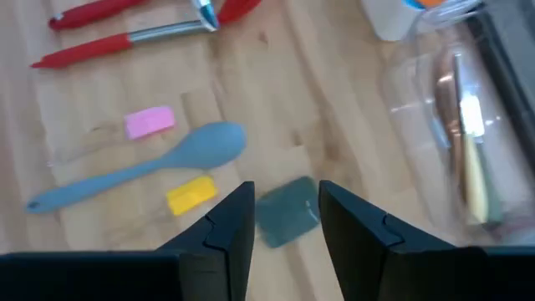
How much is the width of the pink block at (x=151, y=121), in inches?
1.3 in
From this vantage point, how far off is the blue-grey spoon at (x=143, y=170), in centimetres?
33.5 cm
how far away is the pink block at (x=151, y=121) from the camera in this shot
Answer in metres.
0.342 m
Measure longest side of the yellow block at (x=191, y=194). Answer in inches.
2.4 in
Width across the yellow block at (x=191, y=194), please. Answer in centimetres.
3.1 cm
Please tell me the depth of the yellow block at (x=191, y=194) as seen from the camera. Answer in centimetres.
33.1 cm
